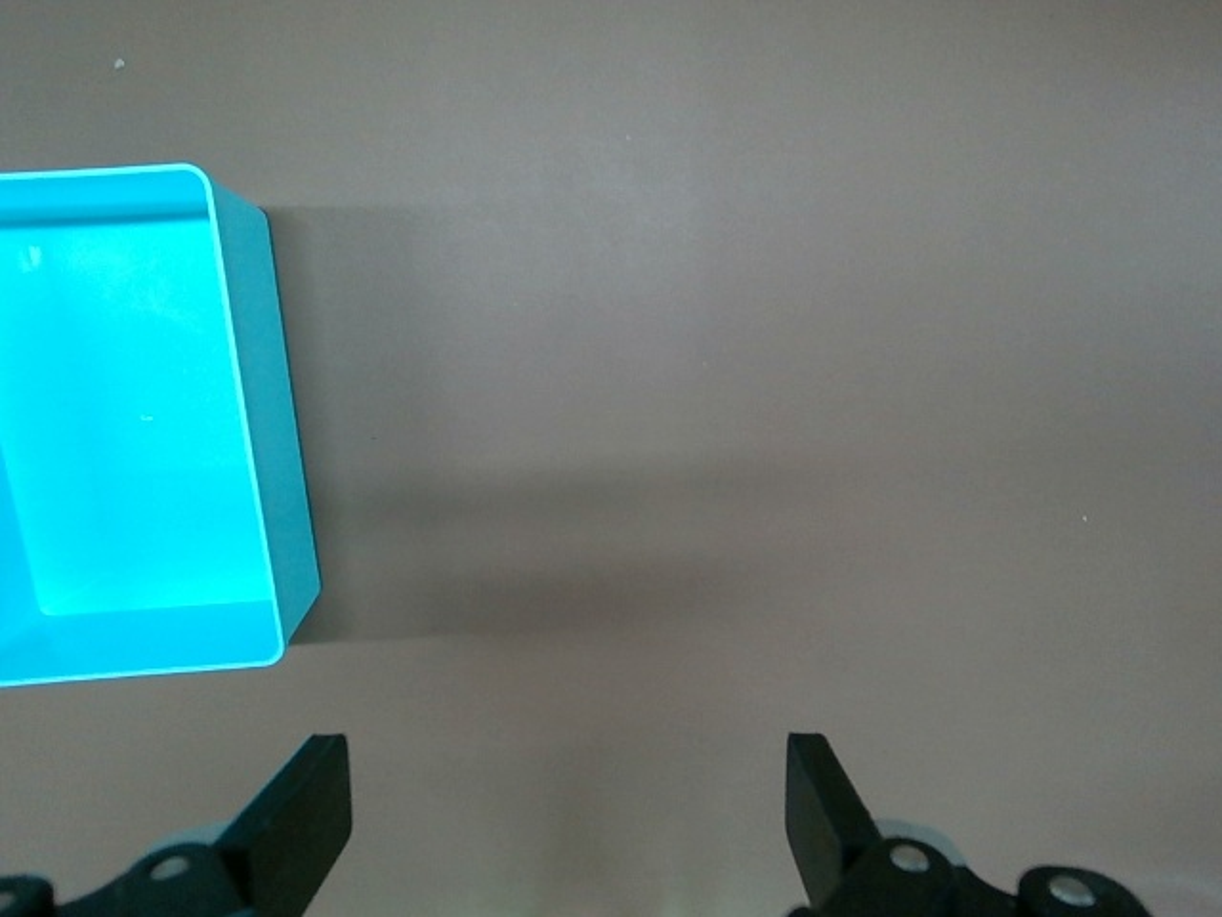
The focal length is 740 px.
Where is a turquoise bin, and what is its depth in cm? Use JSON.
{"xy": [159, 539], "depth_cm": 58.0}
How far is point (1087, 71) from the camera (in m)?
0.531
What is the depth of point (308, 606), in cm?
55.4
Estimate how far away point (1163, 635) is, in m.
0.626
